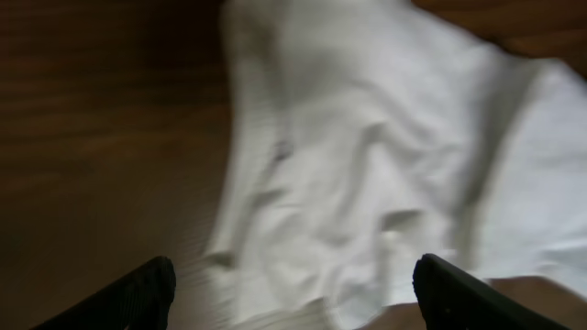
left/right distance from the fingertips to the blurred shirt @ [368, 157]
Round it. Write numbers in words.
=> right by five centimetres
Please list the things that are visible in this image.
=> Crumpled pale fabric, dark brown surface, two black gripper tips
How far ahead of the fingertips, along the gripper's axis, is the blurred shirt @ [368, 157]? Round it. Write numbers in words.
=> thirteen centimetres
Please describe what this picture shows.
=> The picture shows a blurred view of a crumpled, pale grey, fabric-like item lying on a dark brown surface, with two black gripper tips at the lower edge.
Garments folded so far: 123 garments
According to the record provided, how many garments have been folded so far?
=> A total of 123 garments have been folded so far.
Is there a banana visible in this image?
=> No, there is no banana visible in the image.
